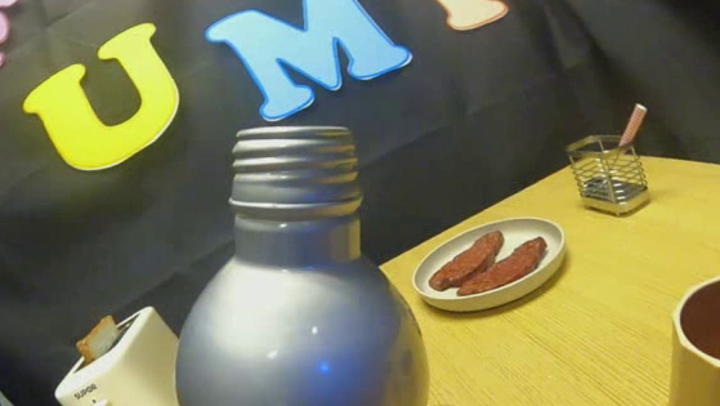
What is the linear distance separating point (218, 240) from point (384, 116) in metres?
0.414

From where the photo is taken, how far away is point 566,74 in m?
0.927

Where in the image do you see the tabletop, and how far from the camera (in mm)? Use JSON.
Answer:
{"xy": [594, 398], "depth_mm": 242}

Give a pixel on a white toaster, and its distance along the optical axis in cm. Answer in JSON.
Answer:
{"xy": [124, 388], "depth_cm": 33.6}

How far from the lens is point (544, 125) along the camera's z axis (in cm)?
91.2

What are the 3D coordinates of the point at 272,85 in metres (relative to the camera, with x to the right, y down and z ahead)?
(-0.155, -0.263, 0.768)

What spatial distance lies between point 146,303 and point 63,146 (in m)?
0.392

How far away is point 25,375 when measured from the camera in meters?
0.602

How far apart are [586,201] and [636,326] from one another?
33.3 cm

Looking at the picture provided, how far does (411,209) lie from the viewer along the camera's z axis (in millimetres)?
820

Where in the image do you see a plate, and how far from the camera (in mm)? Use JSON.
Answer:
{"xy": [533, 280], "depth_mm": 418}

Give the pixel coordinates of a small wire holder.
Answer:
[609, 173]

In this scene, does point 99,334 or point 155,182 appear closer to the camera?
point 99,334

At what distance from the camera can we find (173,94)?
71.9 cm

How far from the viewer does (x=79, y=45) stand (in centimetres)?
67.7

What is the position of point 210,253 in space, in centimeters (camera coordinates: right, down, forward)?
(-27.0, 9.7, 72.8)

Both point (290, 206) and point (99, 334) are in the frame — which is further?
point (99, 334)

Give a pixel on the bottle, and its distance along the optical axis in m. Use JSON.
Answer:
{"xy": [300, 371], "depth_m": 0.071}

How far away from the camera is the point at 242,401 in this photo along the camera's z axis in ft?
0.228

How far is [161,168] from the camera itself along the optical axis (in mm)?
710

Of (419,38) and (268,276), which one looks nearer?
(268,276)
